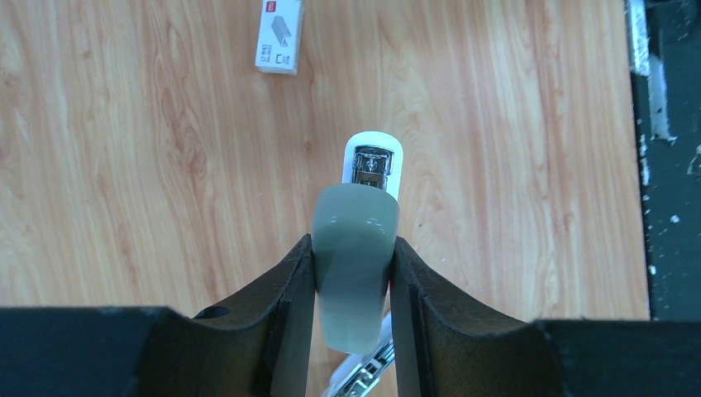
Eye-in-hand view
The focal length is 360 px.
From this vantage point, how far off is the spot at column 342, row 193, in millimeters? 115 mm
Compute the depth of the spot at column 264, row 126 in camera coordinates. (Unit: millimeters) 302 mm
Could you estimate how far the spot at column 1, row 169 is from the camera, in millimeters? 324 mm
